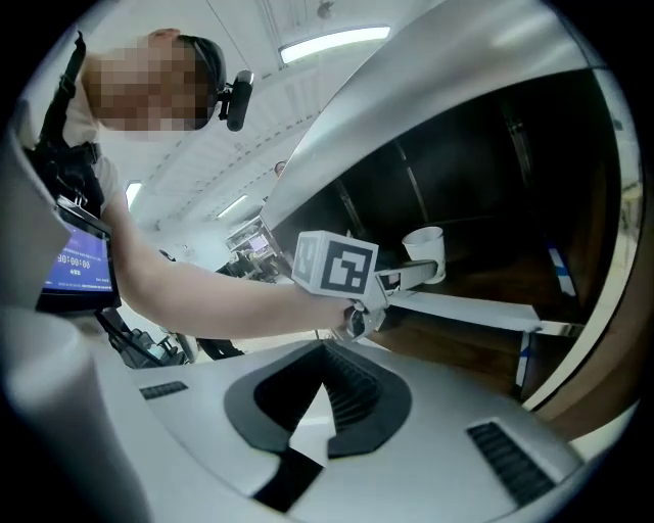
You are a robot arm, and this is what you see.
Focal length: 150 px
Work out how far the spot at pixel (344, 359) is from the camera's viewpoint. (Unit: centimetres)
8.1 centimetres

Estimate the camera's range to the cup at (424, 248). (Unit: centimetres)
22.5 centimetres

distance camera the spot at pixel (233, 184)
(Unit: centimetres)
347.3 centimetres

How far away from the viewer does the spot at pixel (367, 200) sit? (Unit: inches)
27.2 inches

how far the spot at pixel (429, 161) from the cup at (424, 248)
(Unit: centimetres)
39.4 centimetres

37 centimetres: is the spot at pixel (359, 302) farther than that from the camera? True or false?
false

